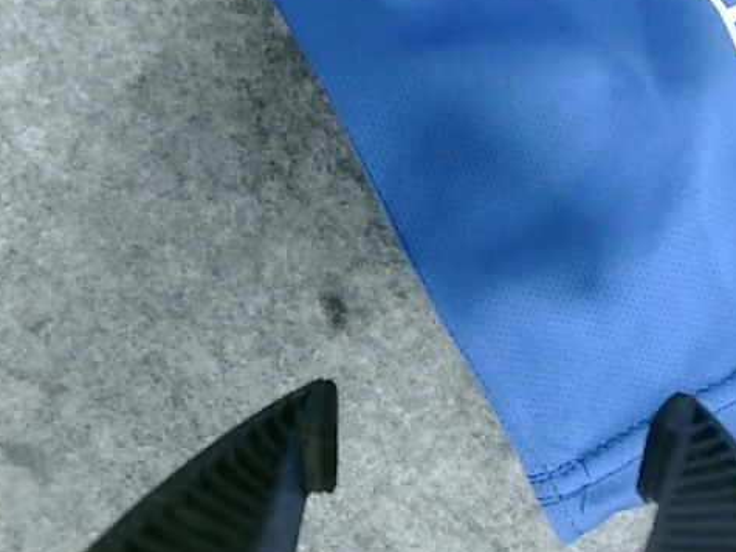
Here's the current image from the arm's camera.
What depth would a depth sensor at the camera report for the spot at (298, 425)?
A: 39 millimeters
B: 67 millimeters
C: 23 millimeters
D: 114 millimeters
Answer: D
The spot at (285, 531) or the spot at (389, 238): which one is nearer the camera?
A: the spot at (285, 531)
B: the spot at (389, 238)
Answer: A
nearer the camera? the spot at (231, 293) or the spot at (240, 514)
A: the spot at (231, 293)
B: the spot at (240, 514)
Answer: B
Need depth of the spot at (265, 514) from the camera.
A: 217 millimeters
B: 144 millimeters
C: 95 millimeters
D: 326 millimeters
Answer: C
